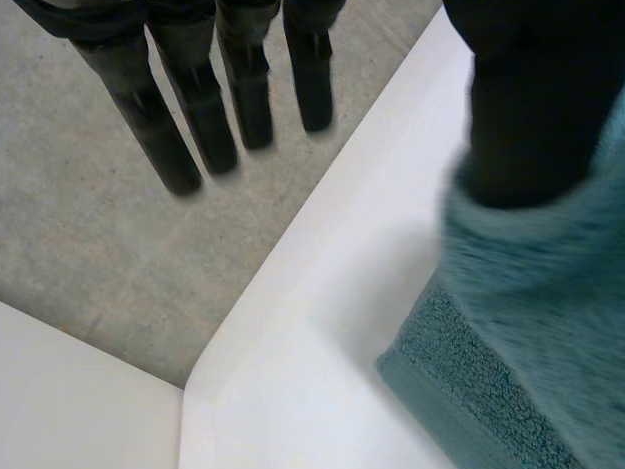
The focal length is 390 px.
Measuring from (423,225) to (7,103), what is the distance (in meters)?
0.47

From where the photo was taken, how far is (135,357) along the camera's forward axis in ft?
1.68

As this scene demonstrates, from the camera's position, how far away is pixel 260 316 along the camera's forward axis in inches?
16.60

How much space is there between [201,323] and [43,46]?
0.37 m

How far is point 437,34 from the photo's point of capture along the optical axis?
504 millimetres

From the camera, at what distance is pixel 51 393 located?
37.2cm

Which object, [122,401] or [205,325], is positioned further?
[205,325]

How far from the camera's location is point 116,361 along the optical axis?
0.48 m

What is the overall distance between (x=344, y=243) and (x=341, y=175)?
15.3 cm

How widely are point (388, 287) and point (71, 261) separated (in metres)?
0.41

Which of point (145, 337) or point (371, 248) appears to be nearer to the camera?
point (371, 248)

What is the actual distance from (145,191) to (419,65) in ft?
1.24

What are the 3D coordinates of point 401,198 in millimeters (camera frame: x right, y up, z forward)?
(71, 29, 314)

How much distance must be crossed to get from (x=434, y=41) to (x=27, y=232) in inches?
21.58

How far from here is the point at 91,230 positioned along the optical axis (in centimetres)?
47.8

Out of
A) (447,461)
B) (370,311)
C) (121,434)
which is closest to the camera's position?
(447,461)

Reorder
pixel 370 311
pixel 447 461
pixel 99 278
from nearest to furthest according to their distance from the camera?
pixel 447 461, pixel 370 311, pixel 99 278

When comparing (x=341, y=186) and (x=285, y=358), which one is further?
(x=341, y=186)

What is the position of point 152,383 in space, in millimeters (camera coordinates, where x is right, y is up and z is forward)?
(-201, -188, 490)

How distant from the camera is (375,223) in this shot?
0.32m

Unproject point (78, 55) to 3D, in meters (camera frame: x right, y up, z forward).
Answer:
(-0.267, 0.205, 0.448)

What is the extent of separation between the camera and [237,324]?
1.558ft

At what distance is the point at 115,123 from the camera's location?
0.47 meters
